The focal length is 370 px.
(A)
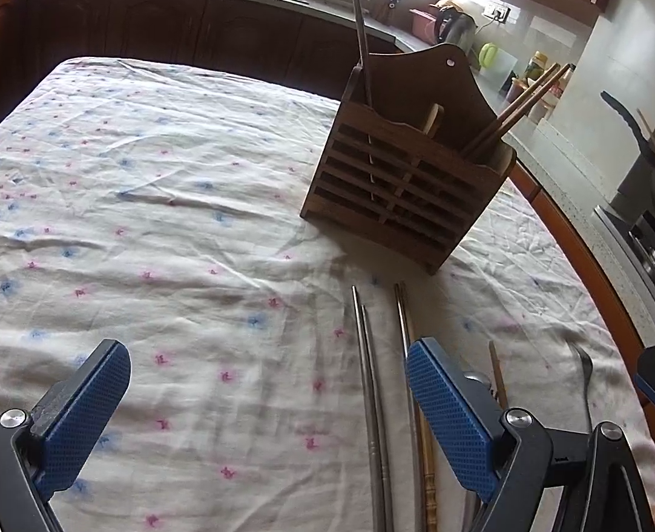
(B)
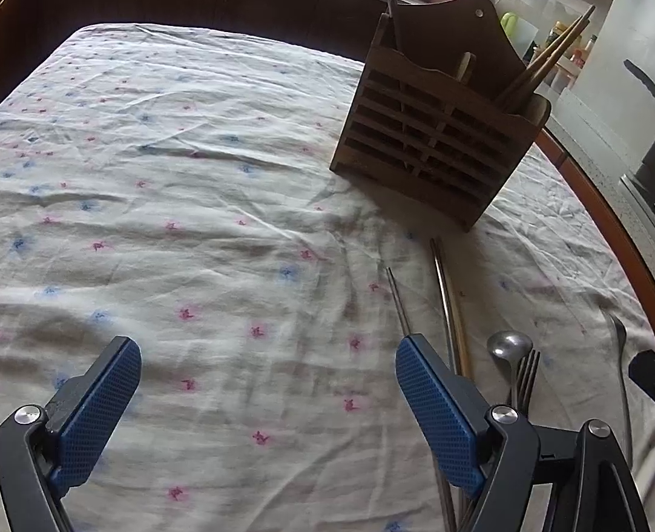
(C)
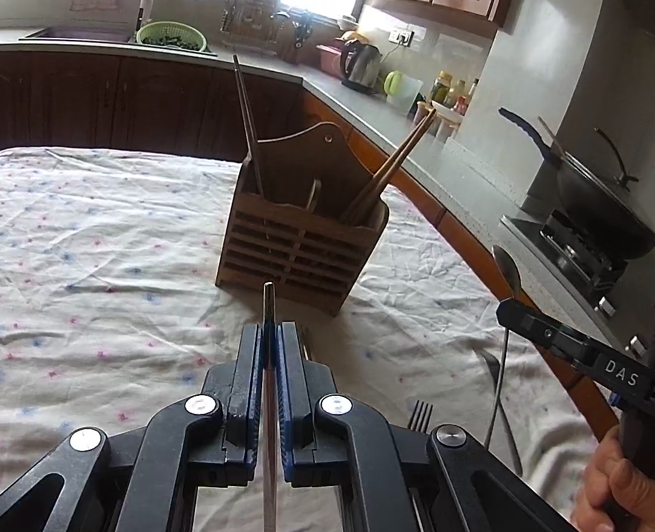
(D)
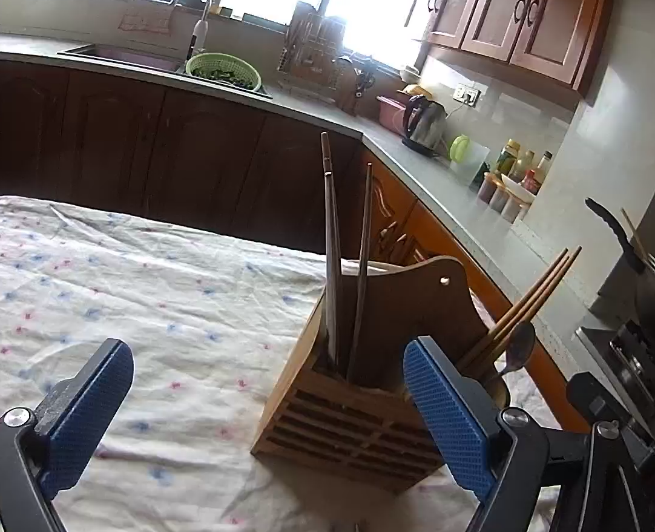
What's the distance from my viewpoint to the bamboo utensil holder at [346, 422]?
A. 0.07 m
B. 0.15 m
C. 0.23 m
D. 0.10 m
C
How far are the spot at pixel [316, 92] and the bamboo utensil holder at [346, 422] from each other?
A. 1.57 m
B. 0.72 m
A
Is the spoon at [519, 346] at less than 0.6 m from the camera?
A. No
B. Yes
B
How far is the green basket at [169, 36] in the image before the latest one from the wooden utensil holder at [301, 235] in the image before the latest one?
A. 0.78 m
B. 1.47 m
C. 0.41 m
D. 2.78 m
B
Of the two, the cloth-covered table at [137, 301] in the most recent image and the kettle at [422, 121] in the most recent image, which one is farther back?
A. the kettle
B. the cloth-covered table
A
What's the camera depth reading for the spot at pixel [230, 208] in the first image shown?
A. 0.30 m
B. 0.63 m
A
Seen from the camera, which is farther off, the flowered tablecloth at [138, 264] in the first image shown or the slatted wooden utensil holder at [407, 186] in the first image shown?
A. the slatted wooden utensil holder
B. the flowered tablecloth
A
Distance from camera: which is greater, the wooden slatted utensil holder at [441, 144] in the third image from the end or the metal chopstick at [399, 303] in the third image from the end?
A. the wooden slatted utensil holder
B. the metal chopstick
A
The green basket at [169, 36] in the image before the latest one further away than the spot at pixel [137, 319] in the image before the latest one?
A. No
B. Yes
B
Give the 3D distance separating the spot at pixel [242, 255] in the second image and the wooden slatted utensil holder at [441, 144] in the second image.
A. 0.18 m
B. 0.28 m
A
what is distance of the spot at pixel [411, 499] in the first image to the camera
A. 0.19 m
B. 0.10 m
A
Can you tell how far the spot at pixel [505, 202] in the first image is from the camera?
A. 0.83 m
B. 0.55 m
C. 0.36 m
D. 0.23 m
B
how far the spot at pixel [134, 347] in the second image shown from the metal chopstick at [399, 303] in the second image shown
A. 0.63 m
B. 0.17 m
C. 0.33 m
B
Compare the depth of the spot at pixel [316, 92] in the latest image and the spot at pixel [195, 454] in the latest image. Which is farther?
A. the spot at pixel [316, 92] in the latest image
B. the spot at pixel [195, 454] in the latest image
A
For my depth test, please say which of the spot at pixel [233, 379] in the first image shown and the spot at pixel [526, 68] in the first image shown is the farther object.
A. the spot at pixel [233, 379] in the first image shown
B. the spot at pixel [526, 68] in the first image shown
B
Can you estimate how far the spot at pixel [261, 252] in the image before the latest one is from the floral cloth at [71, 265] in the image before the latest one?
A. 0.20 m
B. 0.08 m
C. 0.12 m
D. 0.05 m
A
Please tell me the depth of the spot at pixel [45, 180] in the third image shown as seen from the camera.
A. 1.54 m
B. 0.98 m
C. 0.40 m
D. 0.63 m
C
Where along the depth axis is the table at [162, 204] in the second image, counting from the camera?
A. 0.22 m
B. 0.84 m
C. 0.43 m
A
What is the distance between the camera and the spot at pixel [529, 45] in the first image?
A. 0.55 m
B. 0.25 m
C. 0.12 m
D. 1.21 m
D
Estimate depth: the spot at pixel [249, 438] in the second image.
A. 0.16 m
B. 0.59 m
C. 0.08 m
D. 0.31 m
A
